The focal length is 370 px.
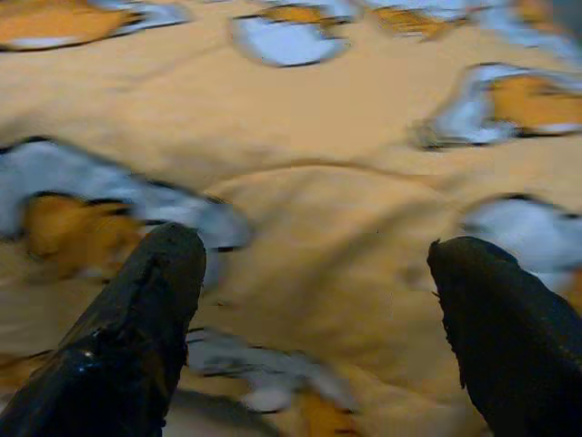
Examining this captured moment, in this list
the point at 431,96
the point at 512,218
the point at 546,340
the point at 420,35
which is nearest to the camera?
the point at 546,340

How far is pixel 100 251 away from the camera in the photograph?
1.211ft

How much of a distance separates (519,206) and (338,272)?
0.166m

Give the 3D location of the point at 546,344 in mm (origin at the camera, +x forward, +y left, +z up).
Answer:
(61, -42, -21)

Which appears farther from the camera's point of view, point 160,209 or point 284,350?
point 284,350

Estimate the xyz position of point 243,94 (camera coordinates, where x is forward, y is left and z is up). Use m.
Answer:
(0.349, 0.045, 0.114)

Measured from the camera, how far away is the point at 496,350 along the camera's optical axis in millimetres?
73

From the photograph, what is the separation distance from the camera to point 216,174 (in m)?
0.323

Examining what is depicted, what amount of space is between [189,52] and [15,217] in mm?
242

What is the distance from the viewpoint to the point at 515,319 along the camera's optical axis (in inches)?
2.66

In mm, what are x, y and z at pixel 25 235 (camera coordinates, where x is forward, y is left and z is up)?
(378, 274, -21)

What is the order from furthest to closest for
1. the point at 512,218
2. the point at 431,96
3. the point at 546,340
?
the point at 431,96 > the point at 512,218 > the point at 546,340

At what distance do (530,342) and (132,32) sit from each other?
451 mm

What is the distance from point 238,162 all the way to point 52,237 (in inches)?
8.45

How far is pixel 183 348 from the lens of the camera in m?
0.081

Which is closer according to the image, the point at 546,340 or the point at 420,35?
the point at 546,340

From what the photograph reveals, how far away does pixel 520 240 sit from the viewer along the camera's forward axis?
0.313 metres

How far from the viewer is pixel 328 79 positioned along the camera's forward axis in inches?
15.23

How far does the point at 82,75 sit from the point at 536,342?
398 mm

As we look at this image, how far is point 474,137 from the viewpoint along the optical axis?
1.153ft

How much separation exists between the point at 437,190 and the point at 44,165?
35.7 cm

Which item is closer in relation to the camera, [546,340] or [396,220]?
[546,340]

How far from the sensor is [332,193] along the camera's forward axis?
0.322m
